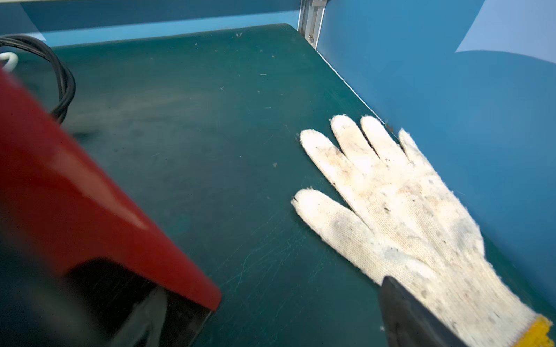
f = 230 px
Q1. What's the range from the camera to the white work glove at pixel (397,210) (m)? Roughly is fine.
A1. ~0.23 metres

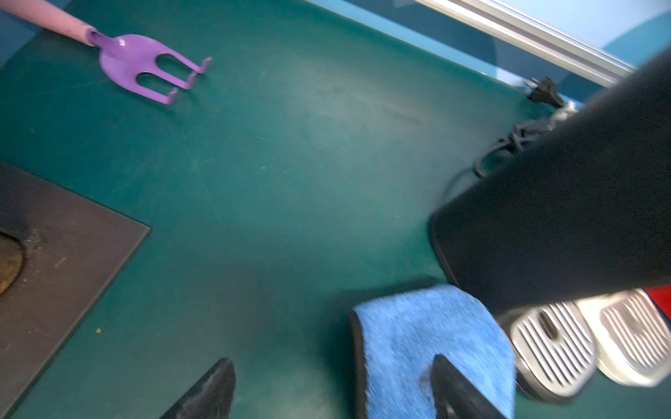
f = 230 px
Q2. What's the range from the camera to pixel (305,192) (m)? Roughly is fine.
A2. ~0.24 metres

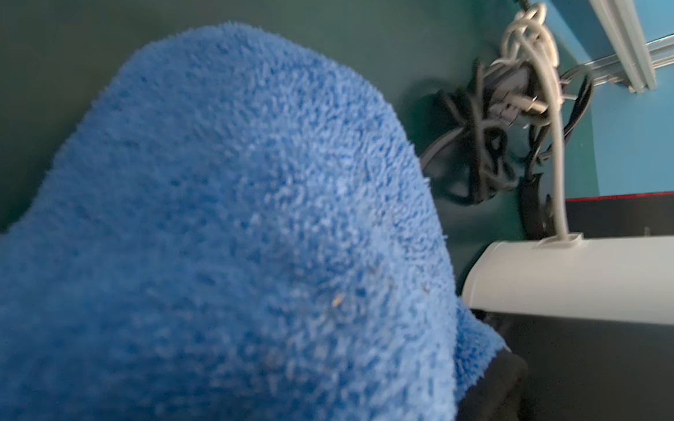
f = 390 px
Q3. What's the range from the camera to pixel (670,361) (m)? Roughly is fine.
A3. ~0.17 metres

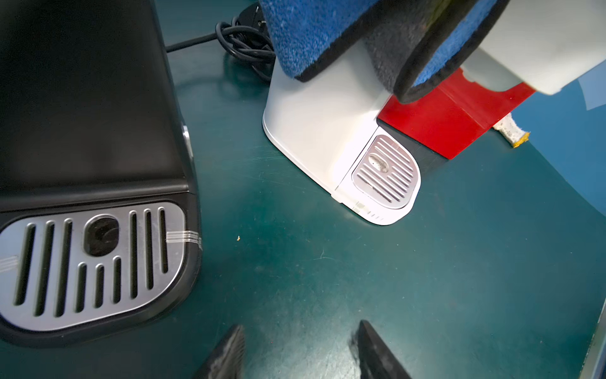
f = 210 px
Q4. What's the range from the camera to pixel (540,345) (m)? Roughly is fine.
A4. ~0.23 metres

